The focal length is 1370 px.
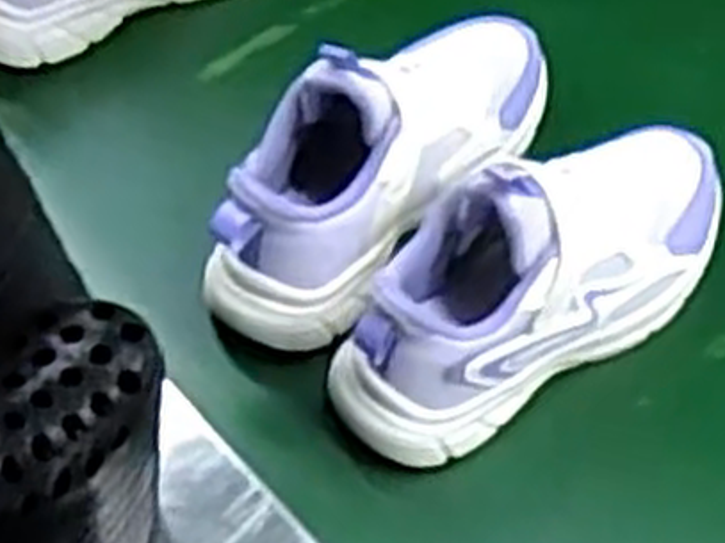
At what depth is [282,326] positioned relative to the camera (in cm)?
69.7

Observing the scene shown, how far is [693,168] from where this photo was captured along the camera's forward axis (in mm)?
731

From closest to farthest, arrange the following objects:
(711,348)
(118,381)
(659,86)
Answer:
(118,381) < (711,348) < (659,86)

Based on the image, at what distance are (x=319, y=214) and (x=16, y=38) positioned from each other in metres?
0.258

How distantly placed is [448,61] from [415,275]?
15.5cm

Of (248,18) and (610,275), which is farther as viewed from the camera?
(248,18)

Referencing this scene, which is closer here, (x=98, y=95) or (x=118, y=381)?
(x=118, y=381)

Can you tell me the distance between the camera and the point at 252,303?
695 mm

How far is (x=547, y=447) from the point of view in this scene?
0.697m

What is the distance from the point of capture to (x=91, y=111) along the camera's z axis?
2.831 feet

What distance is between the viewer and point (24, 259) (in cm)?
54.2

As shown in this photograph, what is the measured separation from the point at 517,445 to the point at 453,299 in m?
0.083

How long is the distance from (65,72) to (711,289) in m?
0.413

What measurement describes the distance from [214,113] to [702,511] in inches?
15.75

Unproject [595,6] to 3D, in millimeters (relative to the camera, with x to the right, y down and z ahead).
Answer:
(151, -172, 892)

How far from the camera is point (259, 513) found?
2.092 feet

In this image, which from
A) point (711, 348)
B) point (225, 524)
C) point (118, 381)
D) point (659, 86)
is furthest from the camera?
point (659, 86)

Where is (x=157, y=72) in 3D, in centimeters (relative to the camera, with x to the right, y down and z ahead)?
(-13.0, -12.6, 87.2)

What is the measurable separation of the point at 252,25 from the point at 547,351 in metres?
0.331

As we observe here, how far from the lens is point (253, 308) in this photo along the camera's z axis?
69.5 centimetres

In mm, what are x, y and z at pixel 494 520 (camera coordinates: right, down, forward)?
(66, 125, 682)

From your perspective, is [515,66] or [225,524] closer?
[225,524]

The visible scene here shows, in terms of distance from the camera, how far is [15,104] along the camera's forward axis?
0.844 meters
